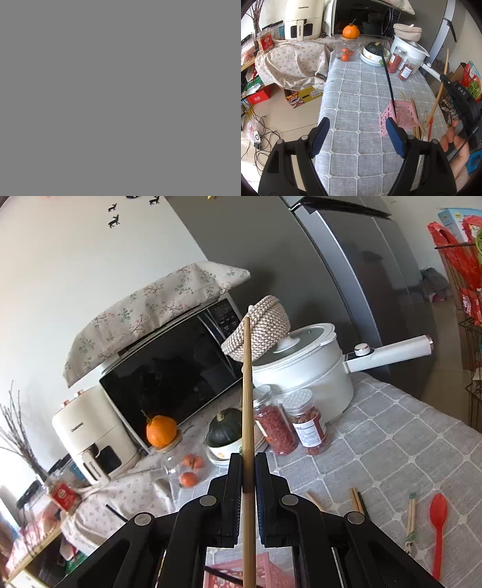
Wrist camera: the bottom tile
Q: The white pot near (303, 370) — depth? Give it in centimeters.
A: 37.8 cm
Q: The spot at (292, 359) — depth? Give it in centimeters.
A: 36.9 cm
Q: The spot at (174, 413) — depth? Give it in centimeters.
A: 57.1 cm
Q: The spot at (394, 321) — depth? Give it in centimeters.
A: 50.0 cm
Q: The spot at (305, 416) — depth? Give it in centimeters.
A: 35.2 cm
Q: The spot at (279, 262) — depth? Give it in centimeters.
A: 56.9 cm
